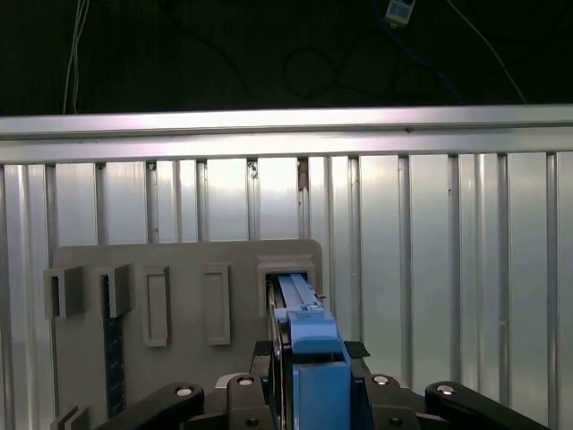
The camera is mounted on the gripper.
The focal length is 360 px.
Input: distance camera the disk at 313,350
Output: 14.2 cm.
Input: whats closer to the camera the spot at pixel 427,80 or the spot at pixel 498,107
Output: The spot at pixel 498,107.
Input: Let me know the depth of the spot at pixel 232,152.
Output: 28.0 cm.
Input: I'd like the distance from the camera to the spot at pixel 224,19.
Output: 110.0 cm.
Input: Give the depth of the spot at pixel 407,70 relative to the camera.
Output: 110.8 cm.
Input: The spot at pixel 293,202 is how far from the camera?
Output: 28.1 cm.
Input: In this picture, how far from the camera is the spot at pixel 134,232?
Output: 27.9 cm.
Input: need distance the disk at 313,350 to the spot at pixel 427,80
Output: 117.2 cm.
